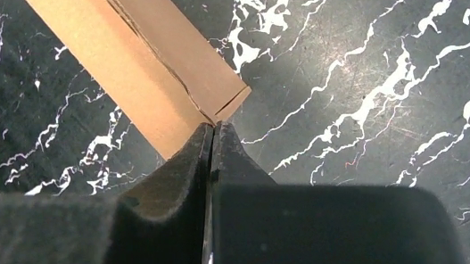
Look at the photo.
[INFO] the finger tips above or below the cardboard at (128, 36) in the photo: below
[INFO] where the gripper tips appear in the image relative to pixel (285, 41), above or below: below
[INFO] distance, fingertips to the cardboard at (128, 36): 5.8cm
